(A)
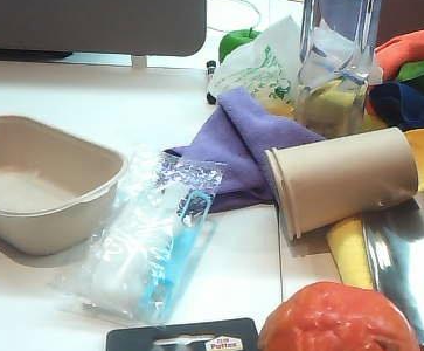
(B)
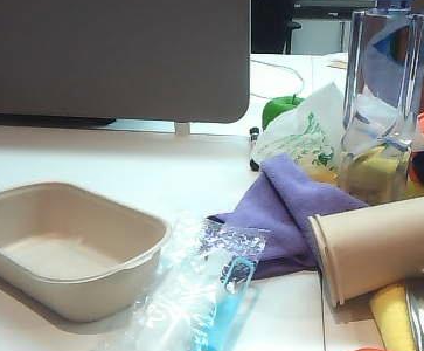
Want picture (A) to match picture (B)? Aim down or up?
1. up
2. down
1
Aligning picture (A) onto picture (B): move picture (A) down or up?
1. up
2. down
2
